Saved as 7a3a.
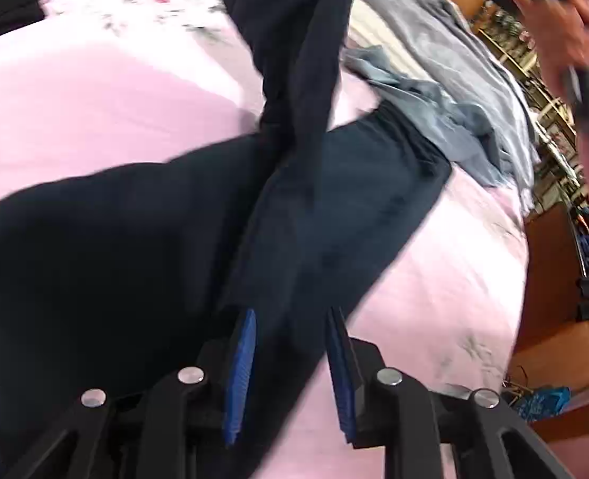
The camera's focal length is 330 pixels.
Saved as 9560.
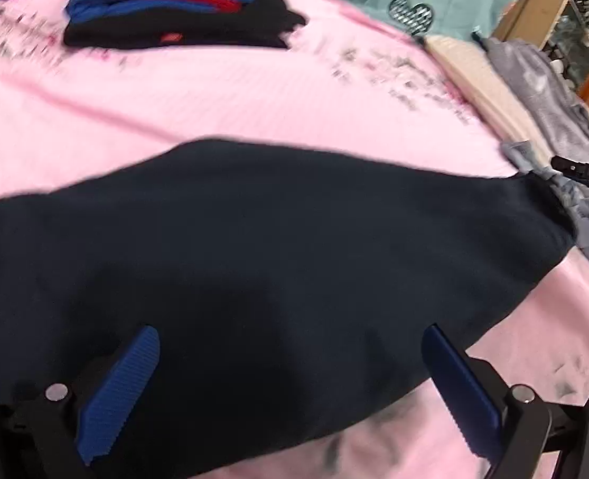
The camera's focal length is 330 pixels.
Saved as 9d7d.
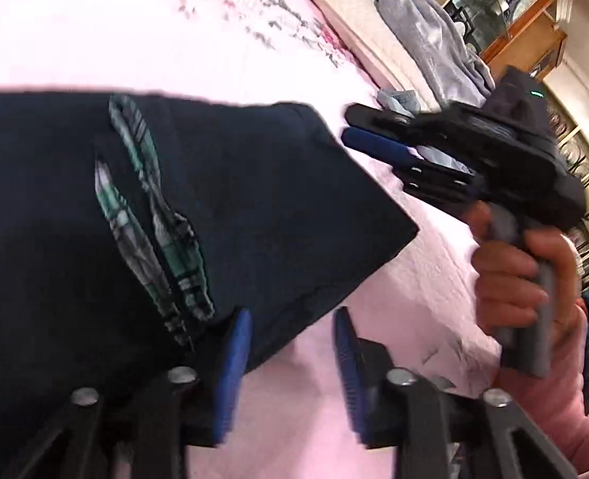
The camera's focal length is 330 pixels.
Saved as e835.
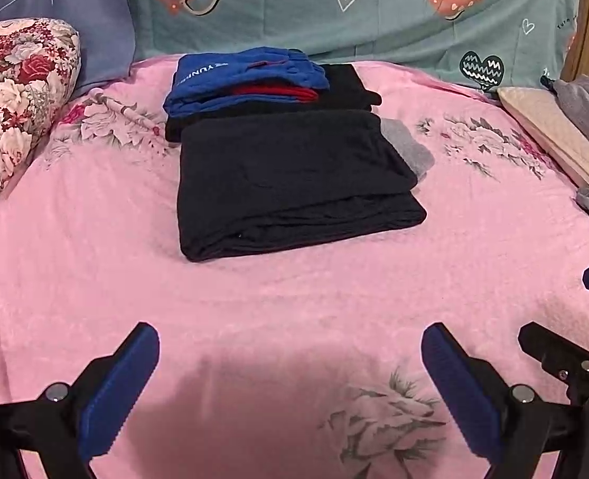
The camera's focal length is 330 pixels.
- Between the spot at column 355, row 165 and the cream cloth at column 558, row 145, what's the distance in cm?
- Somewhere around 57.1 cm.
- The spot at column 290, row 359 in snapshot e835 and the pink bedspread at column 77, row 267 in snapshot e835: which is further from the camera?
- The pink bedspread at column 77, row 267 in snapshot e835, it's more distant.
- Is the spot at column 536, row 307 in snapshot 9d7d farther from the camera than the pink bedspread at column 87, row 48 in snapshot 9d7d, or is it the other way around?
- Probably the pink bedspread at column 87, row 48 in snapshot 9d7d.
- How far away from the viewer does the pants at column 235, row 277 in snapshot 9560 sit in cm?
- I'd say 13.6 cm.
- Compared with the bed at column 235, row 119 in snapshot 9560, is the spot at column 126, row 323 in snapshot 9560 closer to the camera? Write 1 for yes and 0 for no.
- 1
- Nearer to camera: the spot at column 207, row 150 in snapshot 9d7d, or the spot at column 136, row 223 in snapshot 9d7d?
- It's the spot at column 136, row 223 in snapshot 9d7d.
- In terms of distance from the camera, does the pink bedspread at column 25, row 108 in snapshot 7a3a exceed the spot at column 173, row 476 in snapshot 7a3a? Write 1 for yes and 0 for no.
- 1
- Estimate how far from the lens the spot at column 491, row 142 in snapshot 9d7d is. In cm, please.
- About 14.3 cm.
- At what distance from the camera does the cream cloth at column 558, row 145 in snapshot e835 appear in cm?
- The camera is 51.1 cm from the cream cloth at column 558, row 145 in snapshot e835.
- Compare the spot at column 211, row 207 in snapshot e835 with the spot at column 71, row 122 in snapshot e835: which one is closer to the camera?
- The spot at column 211, row 207 in snapshot e835 is in front.
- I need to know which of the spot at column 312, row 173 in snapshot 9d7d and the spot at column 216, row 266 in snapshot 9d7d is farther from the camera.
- The spot at column 312, row 173 in snapshot 9d7d lies farther out.
